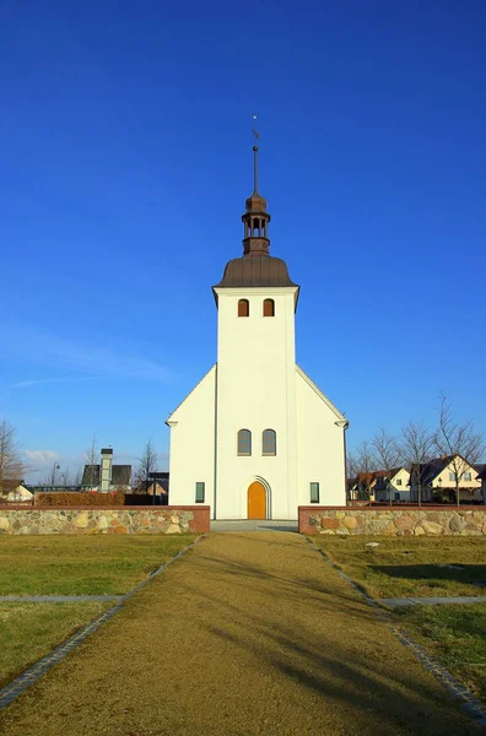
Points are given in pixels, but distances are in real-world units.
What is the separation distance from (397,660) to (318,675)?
1035 mm

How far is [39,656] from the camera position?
6.45m

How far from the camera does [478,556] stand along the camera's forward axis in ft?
52.0

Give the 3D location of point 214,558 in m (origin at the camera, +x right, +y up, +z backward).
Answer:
(-0.72, -4.75, -15.12)

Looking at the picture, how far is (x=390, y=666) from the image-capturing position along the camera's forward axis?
6188mm

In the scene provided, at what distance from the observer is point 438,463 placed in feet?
241

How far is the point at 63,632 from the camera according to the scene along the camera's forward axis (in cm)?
754

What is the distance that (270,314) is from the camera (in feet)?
115

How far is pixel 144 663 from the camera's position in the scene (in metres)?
6.31

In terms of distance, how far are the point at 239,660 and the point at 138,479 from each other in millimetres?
75682

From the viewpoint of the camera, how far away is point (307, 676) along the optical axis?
587 cm

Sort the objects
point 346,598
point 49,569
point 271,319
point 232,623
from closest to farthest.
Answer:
1. point 232,623
2. point 346,598
3. point 49,569
4. point 271,319

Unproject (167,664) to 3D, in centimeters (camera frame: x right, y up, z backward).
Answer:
(-78, -307, -629)

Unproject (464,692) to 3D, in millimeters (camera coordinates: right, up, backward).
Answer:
(1985, -2909, -5438)

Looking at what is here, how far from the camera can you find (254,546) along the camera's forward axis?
1834 cm

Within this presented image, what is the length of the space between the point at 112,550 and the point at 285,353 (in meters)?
19.1

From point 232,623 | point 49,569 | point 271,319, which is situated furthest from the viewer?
point 271,319

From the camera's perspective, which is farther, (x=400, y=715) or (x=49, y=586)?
(x=49, y=586)

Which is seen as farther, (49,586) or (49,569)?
(49,569)

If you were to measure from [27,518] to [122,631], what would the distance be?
16.7m

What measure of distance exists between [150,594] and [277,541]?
1023 centimetres

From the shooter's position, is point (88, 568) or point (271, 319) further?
point (271, 319)

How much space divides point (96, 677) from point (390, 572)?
28.8 ft
